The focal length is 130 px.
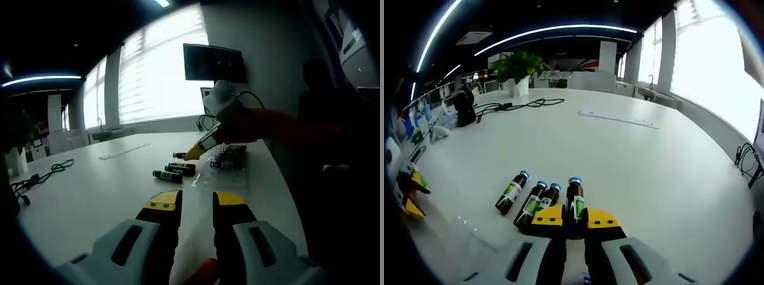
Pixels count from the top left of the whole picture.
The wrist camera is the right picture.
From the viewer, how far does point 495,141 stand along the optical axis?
0.257 metres

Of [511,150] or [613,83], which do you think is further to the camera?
[613,83]

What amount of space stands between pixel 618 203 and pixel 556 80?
4.120 meters

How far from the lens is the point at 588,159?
224 mm

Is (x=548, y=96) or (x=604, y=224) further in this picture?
(x=548, y=96)

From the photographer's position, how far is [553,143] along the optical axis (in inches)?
10.34

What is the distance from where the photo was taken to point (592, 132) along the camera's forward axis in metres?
0.318

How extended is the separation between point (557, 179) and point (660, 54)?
119.97 inches

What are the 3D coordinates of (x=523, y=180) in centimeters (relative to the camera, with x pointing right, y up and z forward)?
(-7.6, -4.8, 15.6)

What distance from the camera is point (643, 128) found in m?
0.371

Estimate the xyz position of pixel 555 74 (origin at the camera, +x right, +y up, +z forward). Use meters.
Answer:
(-0.827, 2.512, 3.834)

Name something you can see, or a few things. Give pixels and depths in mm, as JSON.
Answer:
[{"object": "plant", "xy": [519, 68], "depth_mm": 564}]

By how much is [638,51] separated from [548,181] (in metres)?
4.843

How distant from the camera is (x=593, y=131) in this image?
320 mm

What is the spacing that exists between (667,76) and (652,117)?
2.100 m

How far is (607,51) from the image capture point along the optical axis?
4152mm

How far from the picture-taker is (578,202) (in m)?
0.105
